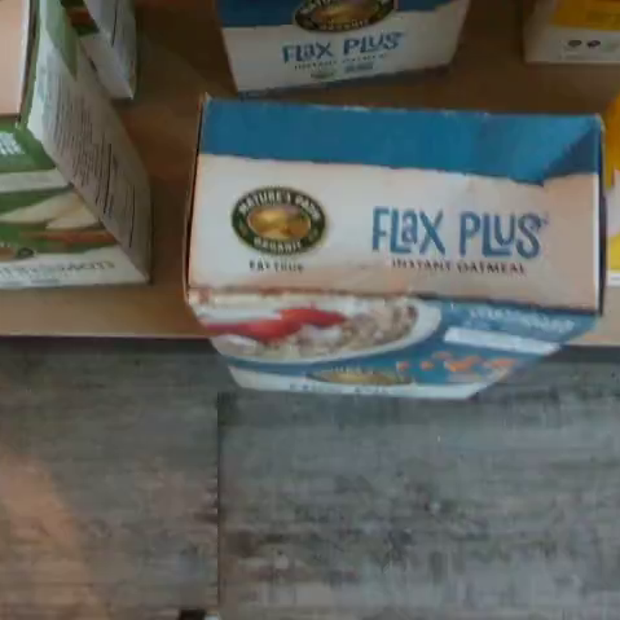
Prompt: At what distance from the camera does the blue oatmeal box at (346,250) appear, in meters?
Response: Approx. 0.242 meters

